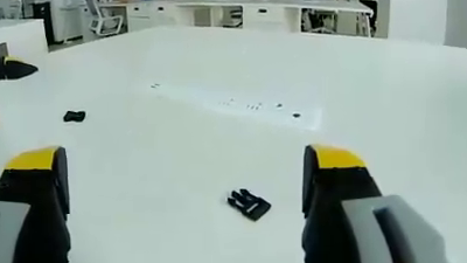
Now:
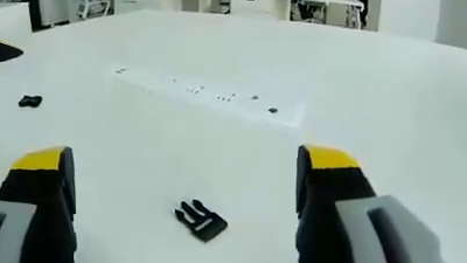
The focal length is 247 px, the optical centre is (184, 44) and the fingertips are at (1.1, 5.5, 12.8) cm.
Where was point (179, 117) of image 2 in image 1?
[214, 125]
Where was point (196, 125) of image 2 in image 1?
[231, 131]
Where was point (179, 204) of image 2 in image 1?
[230, 193]
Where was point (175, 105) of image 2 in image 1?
[209, 115]
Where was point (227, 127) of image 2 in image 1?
[257, 132]
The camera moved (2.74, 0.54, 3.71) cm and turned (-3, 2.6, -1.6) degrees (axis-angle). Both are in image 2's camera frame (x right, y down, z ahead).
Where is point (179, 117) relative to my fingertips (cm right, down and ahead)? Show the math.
Same point in image 1: (214, 125)
Lens distortion: too large to triangulate
Estimated depth ≈ 27.0 cm
Right of the camera ≈ -0.6 cm
Down from the camera ≈ 8.2 cm
From the fingertips = (right, down, depth) - fingertips = (-0.6, 8.2, 27.0) - (1.1, 5.5, 12.8) = (-1.7, 2.7, 14.2) cm
Would closing now pinch that exact spot? no
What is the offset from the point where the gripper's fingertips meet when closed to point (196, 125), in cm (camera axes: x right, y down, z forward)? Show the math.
Same point in image 1: (231, 131)
Lens distortion: too large to triangulate
Estimated depth ≈ 25.4 cm
Right of the camera ≈ 1.3 cm
Down from the camera ≈ 8.6 cm
From the fingertips = (right, down, depth) - fingertips = (1.3, 8.6, 25.4) - (1.1, 5.5, 12.8) = (0.2, 3.1, 12.6) cm
Would closing now pinch that exact spot? no
